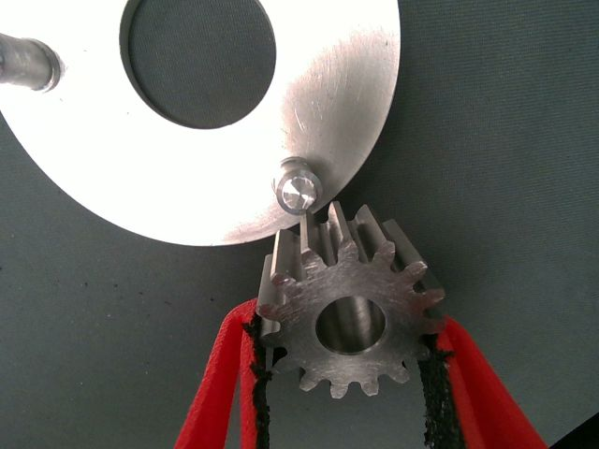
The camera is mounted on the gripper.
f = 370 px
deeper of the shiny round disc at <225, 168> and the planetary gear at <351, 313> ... shiny round disc
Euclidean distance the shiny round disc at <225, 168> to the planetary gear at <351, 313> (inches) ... 2.8
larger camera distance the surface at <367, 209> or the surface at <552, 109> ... surface at <552, 109>
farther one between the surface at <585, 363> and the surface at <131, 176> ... surface at <585, 363>
